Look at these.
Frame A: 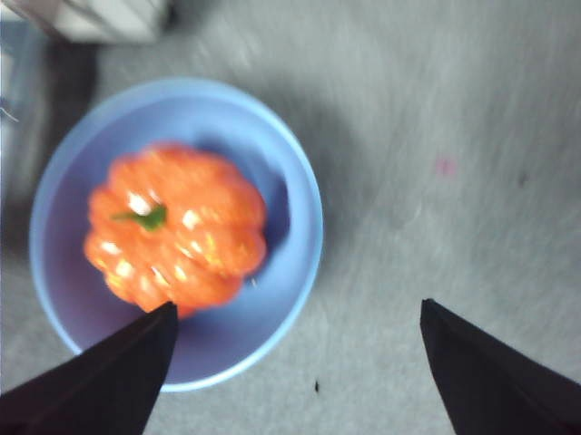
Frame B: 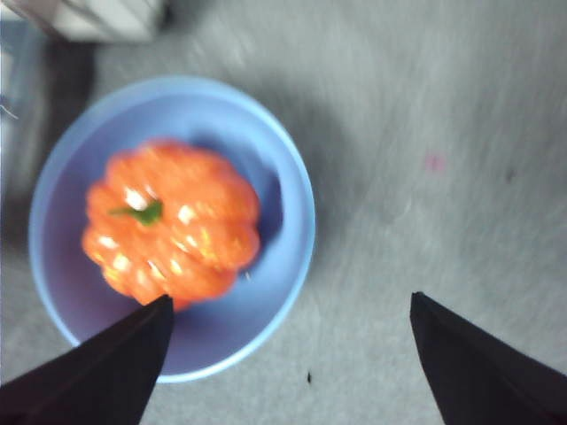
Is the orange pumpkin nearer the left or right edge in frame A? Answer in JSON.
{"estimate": "left"}
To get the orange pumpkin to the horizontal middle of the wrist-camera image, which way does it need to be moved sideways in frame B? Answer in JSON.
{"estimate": "right"}
